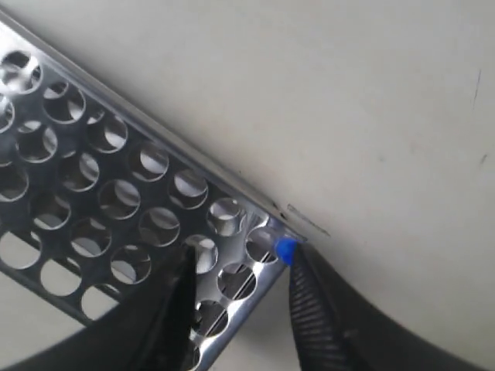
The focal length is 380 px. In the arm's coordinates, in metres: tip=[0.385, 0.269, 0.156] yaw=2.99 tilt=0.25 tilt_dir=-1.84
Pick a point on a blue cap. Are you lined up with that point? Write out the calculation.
Blue cap: pixel (286, 245)
Going straight down, the gripper lands at: (237, 211)
Error right in the picture ~ 0.022 m
Error up in the picture ~ -0.009 m
Picture right, in the arm's axes = (cos(yaw), sin(yaw)) = (cos(2.99), sin(2.99)) = (-0.989, 0.151)
Picture up, in the arm's axes = (-sin(yaw), cos(yaw)) = (-0.151, -0.989)
Move = error right * picture right + error up * picture up = 0.022 * (-0.989, 0.151) + (-0.009) * (-0.151, -0.989) = (-0.020, 0.012) m
Goal = tip + move = (0.385, 0.269) + (-0.020, 0.012) = (0.365, 0.281) m
Distance to move = sqrt((-0.020)**2 + 0.012**2) = 0.023 m
Lined up (within 0.02 m)? 0.023 >= 0.02, so no
